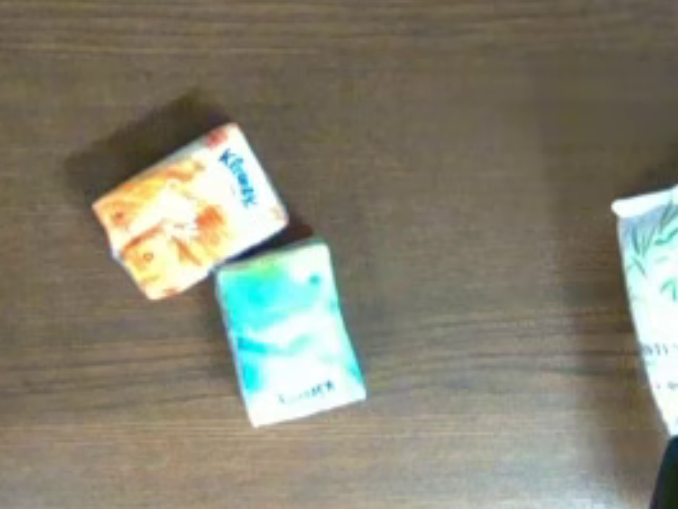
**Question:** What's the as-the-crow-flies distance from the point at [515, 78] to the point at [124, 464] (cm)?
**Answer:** Straight line: 26.6 cm.

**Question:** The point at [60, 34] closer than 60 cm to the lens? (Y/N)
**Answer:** Y

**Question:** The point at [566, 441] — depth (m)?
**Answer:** Approximately 0.431 m.

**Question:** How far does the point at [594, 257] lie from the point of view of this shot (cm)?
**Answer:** About 42.4 cm.

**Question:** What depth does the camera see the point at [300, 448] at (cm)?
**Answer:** 41.2 cm.

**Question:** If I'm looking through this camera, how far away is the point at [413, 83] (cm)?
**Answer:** I'd say 40.3 cm.

